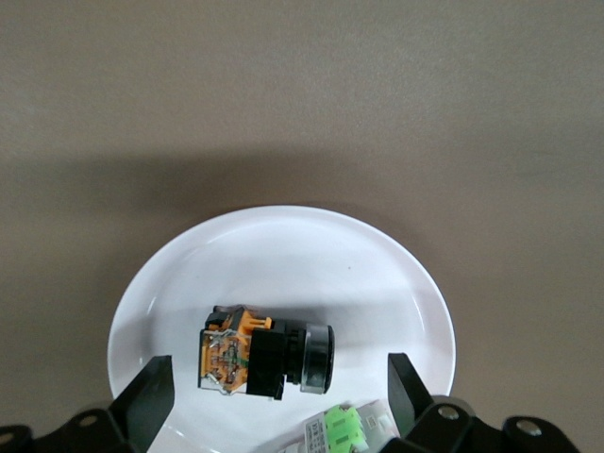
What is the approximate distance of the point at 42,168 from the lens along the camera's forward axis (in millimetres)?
181

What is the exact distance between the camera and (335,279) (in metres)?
0.200

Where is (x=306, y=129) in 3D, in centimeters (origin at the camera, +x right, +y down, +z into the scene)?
(0.1, -4.9, 18.1)

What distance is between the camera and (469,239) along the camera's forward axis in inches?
7.85

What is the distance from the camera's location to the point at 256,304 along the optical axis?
0.667ft

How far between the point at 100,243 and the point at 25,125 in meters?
0.067

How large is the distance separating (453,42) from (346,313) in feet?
0.488

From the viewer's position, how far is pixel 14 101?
0.172 meters

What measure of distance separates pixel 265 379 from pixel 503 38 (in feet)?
0.667

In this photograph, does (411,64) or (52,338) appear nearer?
(411,64)

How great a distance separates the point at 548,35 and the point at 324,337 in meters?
0.184

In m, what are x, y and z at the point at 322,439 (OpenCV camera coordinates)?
(0.011, 0.122, 0.210)

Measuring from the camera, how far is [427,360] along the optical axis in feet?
0.681

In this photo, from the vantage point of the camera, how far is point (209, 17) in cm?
16.6

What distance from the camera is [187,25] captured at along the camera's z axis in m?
0.167

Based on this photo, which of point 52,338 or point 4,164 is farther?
point 52,338

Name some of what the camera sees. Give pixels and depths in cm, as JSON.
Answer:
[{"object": "small black-and-orange switch", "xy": [265, 354], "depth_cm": 18.1}]
